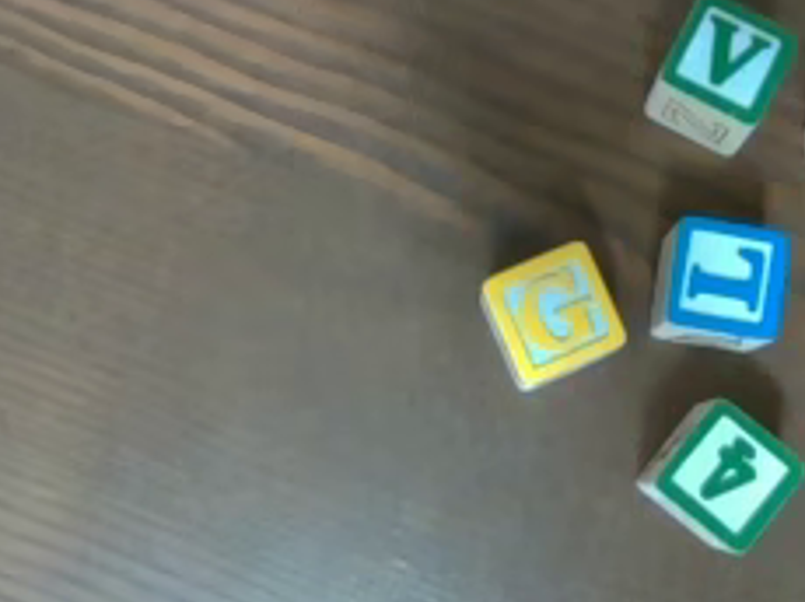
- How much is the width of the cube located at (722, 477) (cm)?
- Approximately 3.3 cm.
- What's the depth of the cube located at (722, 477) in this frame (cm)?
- 29.5 cm.
